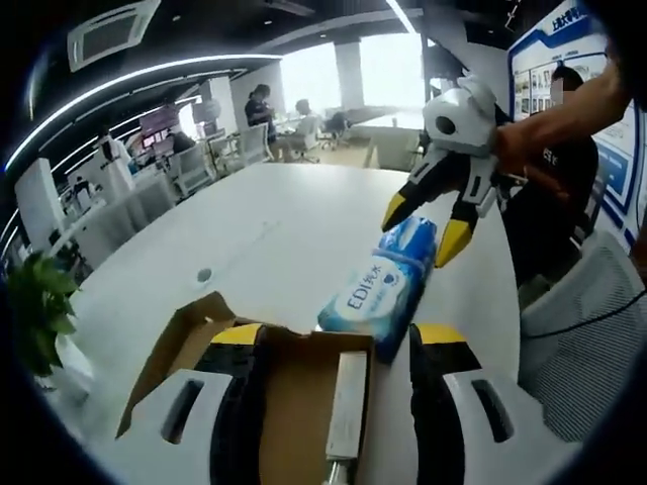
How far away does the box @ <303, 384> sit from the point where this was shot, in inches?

It's about 8.6 in away.

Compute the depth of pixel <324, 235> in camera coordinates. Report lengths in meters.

About 0.479 m from the camera.

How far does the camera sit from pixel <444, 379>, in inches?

Close to 2.2 in.

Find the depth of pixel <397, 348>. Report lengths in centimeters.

25.2 cm or so.

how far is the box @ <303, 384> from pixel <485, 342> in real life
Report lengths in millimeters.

Straight line: 262 mm.

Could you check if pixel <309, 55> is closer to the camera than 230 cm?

no

